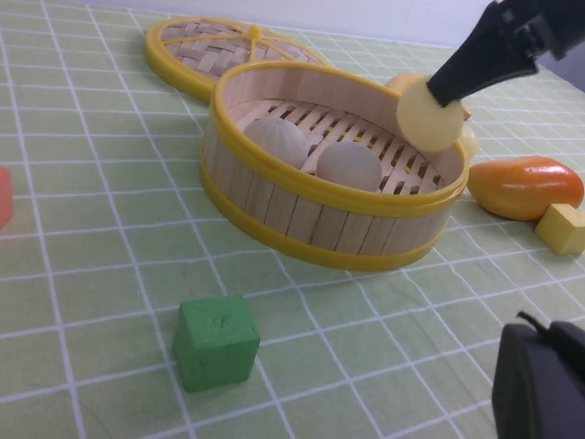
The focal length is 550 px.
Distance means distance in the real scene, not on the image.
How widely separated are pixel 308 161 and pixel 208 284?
0.14m

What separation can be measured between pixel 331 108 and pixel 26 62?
0.918 ft

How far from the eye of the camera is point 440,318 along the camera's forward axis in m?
0.38

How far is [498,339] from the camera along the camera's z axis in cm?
37.8

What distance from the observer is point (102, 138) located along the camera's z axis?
45.4 centimetres

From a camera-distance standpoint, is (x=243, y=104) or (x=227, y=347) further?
(x=243, y=104)

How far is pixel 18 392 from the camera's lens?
268 millimetres

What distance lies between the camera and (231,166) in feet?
1.30

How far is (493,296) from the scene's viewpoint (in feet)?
1.37

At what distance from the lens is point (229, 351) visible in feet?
0.92

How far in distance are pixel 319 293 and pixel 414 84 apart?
185 mm

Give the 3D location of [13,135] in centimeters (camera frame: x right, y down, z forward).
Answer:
(-20.7, -6.3, 42.6)

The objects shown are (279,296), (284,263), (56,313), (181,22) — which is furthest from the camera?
(181,22)

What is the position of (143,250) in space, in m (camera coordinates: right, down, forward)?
(-0.096, 0.020, 0.364)

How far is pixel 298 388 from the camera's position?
307mm

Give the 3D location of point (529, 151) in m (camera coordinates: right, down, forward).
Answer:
(0.307, -0.088, 0.697)

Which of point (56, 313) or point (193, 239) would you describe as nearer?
point (56, 313)

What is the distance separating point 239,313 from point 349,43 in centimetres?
63.6

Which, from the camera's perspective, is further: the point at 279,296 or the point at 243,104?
the point at 243,104

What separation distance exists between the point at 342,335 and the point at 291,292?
1.79 inches

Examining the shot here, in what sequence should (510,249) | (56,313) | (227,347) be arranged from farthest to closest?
(510,249) > (56,313) > (227,347)

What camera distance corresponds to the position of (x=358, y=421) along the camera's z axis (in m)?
0.30

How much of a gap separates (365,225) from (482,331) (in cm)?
11.3
